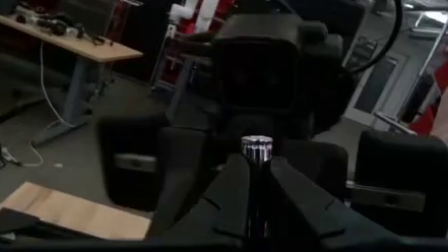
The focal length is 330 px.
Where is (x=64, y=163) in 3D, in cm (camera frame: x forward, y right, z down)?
(225.1, -108.9, 25.2)

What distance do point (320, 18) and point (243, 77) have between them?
0.079 m

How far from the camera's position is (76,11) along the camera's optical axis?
2635 mm

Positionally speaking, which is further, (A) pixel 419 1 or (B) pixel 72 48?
(A) pixel 419 1

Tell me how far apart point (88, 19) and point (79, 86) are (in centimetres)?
55.2

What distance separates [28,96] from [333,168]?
3312 mm

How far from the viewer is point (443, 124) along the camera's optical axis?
129.5cm

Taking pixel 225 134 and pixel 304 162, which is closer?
pixel 304 162

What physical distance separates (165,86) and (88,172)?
183.3 cm

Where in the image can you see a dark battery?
[254, 182]

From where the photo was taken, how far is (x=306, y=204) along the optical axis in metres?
0.072

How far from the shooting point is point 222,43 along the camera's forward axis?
174mm

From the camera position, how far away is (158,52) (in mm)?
3784

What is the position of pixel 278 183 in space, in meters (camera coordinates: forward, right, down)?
(0.086, 0.014, 0.015)

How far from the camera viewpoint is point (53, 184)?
200.1 cm

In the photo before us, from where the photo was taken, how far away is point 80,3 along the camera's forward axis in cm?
268.7

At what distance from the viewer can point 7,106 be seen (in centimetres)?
266.6

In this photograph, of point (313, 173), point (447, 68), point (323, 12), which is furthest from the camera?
point (447, 68)
